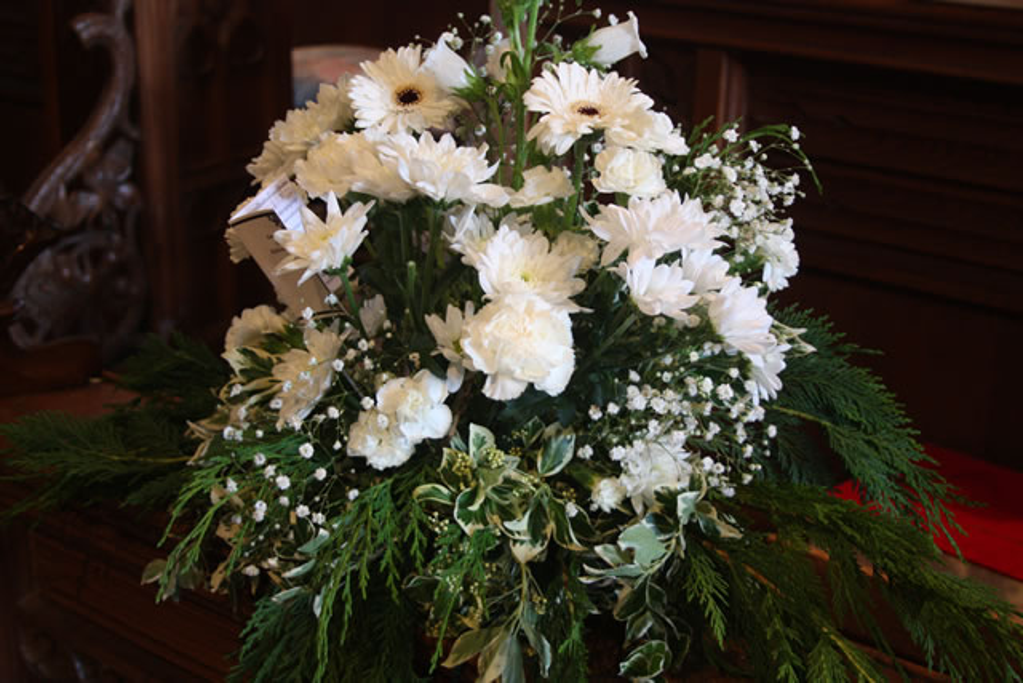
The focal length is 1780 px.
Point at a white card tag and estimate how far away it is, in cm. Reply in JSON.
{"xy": [272, 259], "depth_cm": 126.4}
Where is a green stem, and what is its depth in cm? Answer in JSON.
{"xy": [576, 183], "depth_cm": 121.9}
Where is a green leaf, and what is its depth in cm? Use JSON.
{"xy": [470, 645], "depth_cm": 115.6}
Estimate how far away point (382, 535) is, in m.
1.135
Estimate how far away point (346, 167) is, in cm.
118.3
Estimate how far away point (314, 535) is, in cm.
116.6
